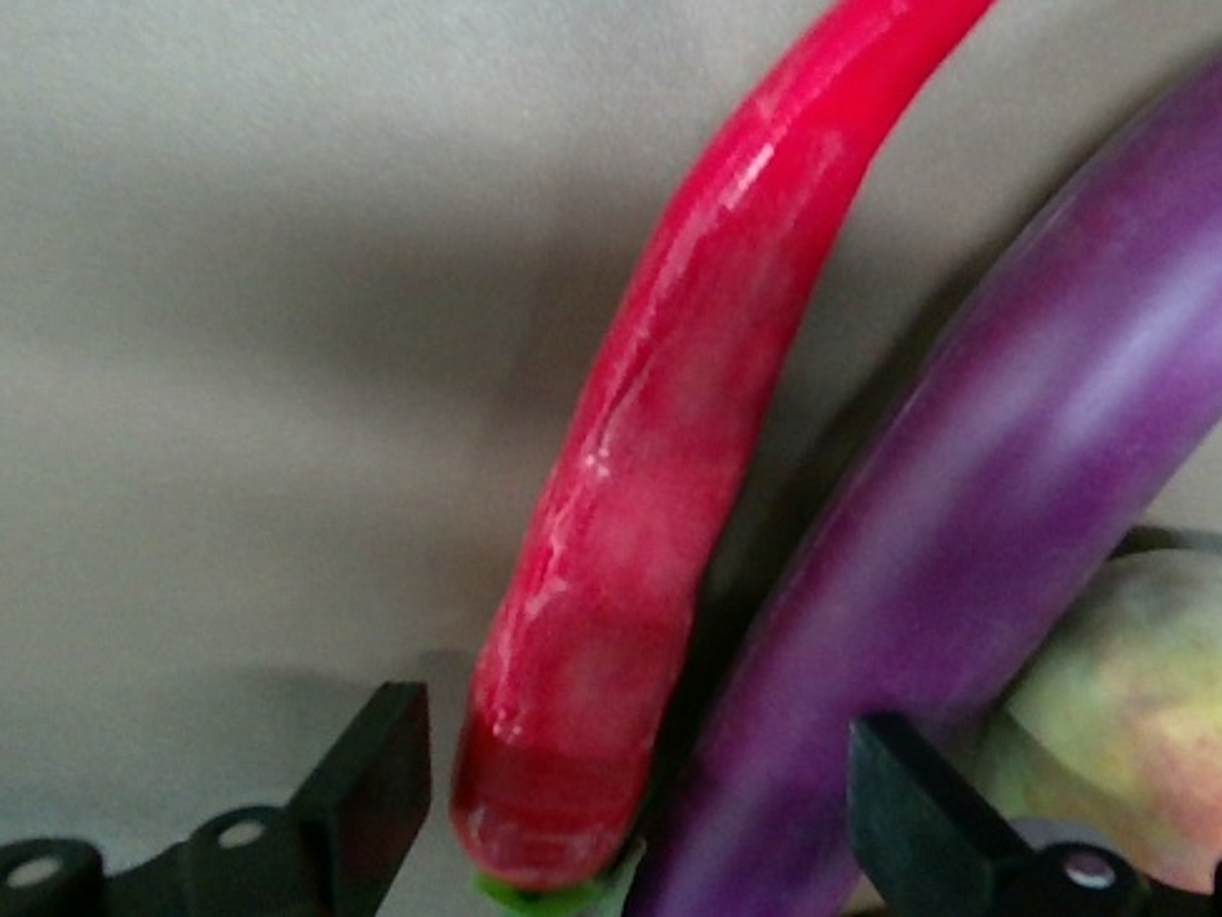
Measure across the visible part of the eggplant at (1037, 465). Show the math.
Real span ≈ 3.5 cm
Edge pixels: (921, 372), (1122, 534)
Span in the image = sqrt((1122 - 921)^2 + (534 - 372)^2) = 258 px
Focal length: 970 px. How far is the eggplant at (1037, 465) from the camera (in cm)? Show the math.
Distance = focal length * real span / span in the image = 970 * 3.5 / 258 = 13.2 cm
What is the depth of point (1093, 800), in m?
0.134
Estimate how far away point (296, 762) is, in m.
0.166
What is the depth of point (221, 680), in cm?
15.8
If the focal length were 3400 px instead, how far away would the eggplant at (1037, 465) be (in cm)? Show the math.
Distance = focal length * real span / span in the image = 3400 * 3.5 / 258 = 46.1 cm
